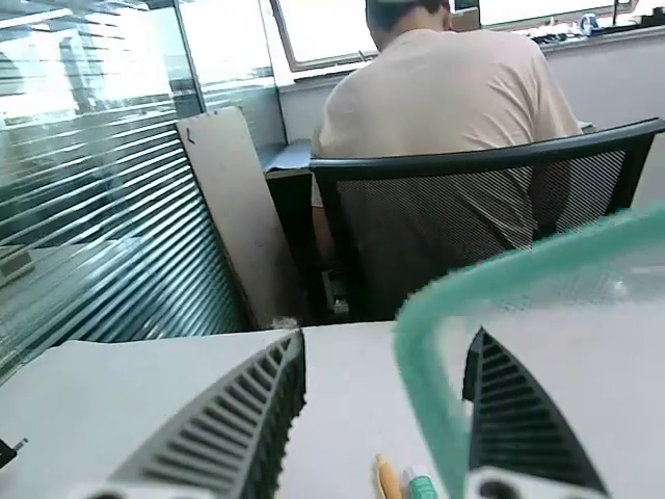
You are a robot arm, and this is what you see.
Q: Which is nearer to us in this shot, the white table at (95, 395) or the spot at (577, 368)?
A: That's the spot at (577, 368).
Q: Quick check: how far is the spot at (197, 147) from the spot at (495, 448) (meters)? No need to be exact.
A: Approximately 1.23 m.
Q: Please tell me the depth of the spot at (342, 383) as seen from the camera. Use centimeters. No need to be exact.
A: I'd say 49 cm.
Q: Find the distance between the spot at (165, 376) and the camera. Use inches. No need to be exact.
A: Estimated at 23 in.
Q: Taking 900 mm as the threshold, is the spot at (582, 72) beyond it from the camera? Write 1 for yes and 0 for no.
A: 1
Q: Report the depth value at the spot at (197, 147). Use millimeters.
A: Maybe 1216 mm.
